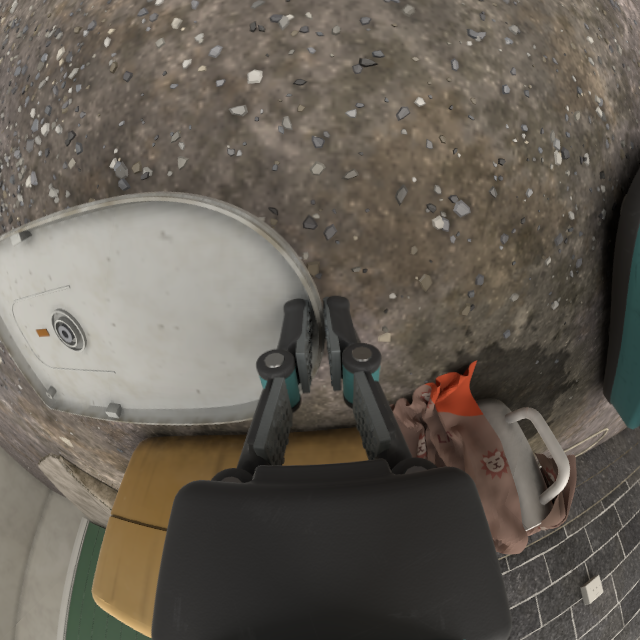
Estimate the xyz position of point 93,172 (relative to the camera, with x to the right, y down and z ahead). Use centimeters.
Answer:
(-18.7, -12.2, 14.7)

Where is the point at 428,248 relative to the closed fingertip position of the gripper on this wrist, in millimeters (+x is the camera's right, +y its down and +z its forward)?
(87, -63, 65)

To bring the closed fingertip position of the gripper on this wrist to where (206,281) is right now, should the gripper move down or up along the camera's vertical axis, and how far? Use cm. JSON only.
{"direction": "up", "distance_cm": 2.7}

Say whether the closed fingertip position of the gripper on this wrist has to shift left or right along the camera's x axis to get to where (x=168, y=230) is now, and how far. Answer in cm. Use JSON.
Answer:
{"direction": "left", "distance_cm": 7.6}

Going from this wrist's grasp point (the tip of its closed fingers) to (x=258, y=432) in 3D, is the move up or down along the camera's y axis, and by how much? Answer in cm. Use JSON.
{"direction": "down", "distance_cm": 2.8}

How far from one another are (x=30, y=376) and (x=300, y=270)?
33.3 cm

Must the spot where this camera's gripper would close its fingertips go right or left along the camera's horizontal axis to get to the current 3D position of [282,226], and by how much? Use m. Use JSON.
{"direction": "left", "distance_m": 0.026}

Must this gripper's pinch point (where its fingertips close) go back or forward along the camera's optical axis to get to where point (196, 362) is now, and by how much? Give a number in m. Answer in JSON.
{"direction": "forward", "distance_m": 0.032}

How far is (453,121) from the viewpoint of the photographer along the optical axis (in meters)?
0.143

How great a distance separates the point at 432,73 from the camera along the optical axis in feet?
0.404

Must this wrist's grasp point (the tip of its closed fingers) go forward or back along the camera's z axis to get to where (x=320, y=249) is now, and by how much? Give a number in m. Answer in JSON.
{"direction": "forward", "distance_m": 0.065}

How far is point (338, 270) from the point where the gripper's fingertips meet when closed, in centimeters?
8.9

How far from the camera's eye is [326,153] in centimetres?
16.1

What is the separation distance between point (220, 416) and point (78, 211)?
0.165m

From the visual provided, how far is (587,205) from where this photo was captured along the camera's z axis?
167 millimetres

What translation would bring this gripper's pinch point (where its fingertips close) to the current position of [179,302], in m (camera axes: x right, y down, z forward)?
(-0.080, -0.016, 0.006)

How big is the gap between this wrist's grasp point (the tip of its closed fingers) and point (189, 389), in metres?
0.118

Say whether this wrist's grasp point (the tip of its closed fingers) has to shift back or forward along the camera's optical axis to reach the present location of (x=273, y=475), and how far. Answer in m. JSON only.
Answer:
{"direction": "back", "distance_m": 0.080}

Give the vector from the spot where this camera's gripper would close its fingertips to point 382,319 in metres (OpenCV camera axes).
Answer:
(0.056, -0.007, 0.103)

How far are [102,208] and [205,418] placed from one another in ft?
0.525
